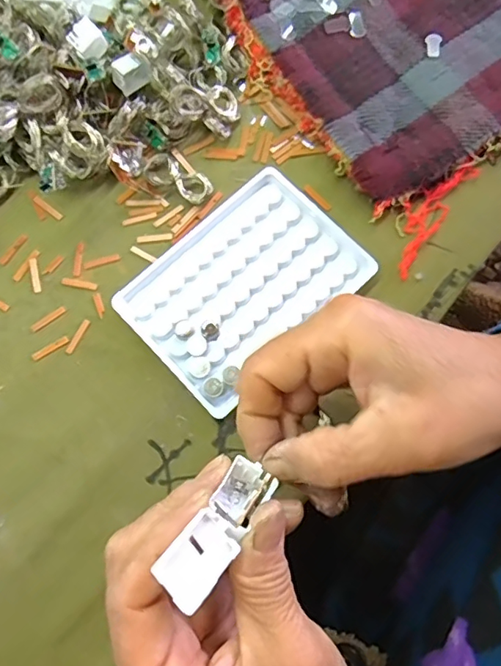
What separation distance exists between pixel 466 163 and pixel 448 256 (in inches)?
2.43

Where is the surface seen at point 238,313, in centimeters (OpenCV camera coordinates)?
(-0.7, -1.2, 30.7)

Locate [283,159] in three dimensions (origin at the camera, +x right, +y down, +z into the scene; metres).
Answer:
(0.021, -0.112, 0.336)

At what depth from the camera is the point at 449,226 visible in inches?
12.70

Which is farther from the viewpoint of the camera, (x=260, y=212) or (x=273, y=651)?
(x=260, y=212)

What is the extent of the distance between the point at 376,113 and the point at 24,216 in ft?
0.746

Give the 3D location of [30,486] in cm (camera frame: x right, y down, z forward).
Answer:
(-11.8, 8.2, 28.4)

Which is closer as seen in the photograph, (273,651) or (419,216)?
(273,651)

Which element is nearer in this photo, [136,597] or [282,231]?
[136,597]

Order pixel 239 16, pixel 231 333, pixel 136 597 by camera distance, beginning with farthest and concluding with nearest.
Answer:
pixel 239 16, pixel 231 333, pixel 136 597

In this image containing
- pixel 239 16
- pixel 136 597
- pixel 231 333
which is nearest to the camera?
pixel 136 597

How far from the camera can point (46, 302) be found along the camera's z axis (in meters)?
0.311

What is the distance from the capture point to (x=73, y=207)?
32.7cm

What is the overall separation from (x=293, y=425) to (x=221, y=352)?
93 mm

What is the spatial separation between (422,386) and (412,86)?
228 millimetres

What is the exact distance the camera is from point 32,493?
28.4 centimetres

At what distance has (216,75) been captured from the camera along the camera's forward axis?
0.338 m

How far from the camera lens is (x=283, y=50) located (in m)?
0.335

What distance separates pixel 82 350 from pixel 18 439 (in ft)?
0.192

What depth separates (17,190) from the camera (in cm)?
32.7

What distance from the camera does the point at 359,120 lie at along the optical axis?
323mm

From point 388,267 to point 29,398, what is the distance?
0.221m

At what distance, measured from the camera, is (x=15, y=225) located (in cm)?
32.3
